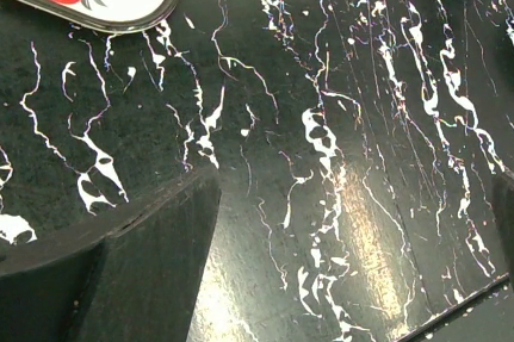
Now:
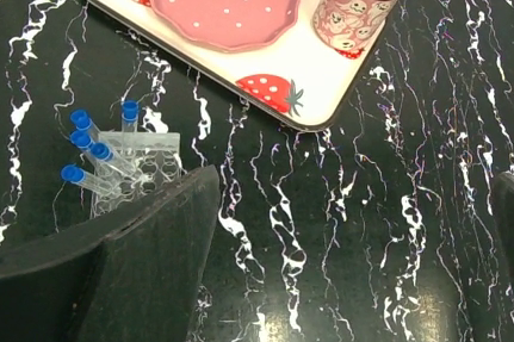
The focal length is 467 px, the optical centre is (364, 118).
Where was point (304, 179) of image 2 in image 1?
[134, 114]
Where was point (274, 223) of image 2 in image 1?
[91, 201]
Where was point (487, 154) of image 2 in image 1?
[414, 29]
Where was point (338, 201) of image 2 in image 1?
[200, 141]
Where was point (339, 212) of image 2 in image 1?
[205, 158]
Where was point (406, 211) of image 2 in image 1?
[311, 134]
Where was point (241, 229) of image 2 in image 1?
[22, 228]
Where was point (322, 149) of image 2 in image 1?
[159, 58]
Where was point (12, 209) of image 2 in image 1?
out of view
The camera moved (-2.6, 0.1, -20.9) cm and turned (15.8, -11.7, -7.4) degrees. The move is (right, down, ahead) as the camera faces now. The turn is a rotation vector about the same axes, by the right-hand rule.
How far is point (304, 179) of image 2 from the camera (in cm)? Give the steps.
Same point in image 1: (134, 114)
Lens distortion: small
Without the rotation = (134, 114) rotated by (-15.8, 11.7, 7.4) degrees = (233, 218)
Disparity in x = 233 - 304 = -71 px
Pixels from centre = 233 - 364 = -131 px
Depth = (focal length · move right - pixels from centre · move ahead) / disparity = (467 · (-2.6) - (-131) · (-20.9)) / (-71) = (-1214.2 - 2737.9) / (-71) = -3952.1 / (-71) = 55.7 cm
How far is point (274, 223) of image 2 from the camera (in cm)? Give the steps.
Same point in image 1: (91, 201)
Lens distortion: small
Without the rotation = (91, 201) rotated by (-15.8, 11.7, 7.4) degrees = (175, 298)
Disparity in x = 175 - 274 = -99 px
Pixels from centre = 175 - 364 = -189 px
Depth = (focal length · move right - pixels from centre · move ahead) / disparity = (467 · (-2.6) - (-189) · (-20.9)) / (-99) = (-1214.2 - 3950.1) / (-99) = -5164.3 / (-99) = 52.2 cm
